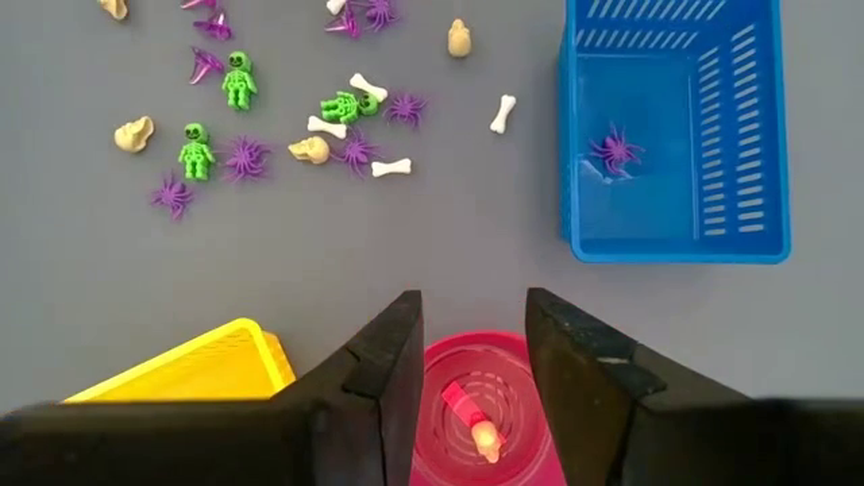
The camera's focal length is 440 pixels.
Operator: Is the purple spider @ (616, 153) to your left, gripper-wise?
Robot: No.
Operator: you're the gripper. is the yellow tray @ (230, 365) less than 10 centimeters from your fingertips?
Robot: No.
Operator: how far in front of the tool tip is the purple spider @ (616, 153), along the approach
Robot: 18.3 centimeters.
